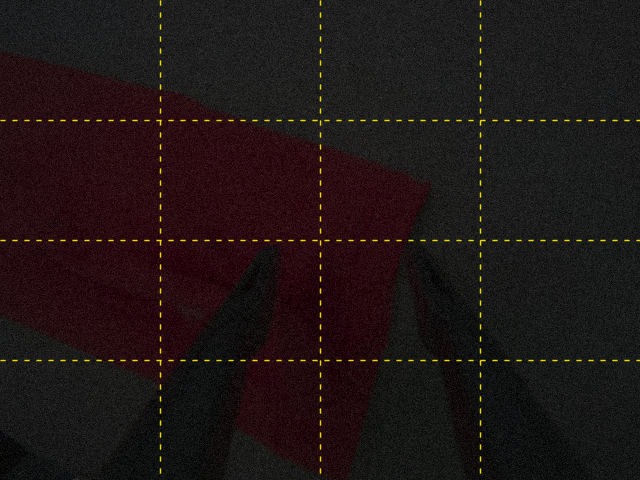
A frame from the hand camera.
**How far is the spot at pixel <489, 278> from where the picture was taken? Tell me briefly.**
13.2 centimetres.

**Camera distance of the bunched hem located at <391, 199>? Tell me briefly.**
It's 14.0 centimetres away.

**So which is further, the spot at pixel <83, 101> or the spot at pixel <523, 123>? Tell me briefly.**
Looks like the spot at pixel <83, 101>.

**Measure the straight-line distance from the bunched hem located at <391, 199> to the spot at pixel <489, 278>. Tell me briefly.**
Looks like 5.3 centimetres.

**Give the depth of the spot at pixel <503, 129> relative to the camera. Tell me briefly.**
Around 14.1 centimetres.

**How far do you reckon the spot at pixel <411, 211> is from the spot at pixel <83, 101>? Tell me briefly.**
19.1 centimetres or so.

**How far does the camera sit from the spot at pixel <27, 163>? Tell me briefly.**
The camera is 18.7 centimetres from the spot at pixel <27, 163>.

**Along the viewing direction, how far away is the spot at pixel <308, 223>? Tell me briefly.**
Roughly 14.8 centimetres.

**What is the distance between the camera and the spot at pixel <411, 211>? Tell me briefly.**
13.8 centimetres.

